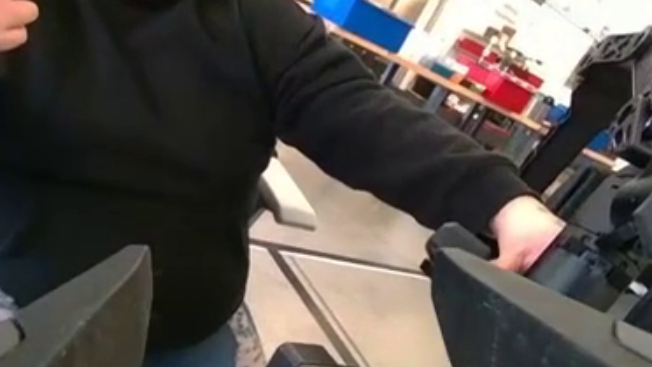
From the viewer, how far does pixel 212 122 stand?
570mm

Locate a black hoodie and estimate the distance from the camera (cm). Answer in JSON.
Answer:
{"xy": [146, 93], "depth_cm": 53.4}

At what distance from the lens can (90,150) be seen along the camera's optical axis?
0.52 metres

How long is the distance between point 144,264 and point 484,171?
1.380 feet

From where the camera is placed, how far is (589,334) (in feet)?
0.25

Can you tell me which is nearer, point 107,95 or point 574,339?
point 574,339

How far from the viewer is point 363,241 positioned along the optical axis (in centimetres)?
344.0

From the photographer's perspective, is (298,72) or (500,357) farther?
(298,72)

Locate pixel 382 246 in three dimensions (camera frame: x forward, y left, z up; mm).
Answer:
(3534, -328, -378)

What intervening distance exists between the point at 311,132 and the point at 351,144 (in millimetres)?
50

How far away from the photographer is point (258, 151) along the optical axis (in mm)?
621

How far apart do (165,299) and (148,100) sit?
0.21 metres

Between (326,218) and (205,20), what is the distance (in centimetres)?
296.8

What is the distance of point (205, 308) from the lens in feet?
2.08

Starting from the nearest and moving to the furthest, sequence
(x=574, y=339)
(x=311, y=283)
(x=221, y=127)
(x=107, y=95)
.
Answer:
(x=574, y=339) < (x=107, y=95) < (x=221, y=127) < (x=311, y=283)

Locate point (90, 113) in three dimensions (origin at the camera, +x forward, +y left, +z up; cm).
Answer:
(51.0, 22.1, 6.6)

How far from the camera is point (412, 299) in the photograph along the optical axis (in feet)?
10.17

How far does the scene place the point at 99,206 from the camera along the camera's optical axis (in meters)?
0.54
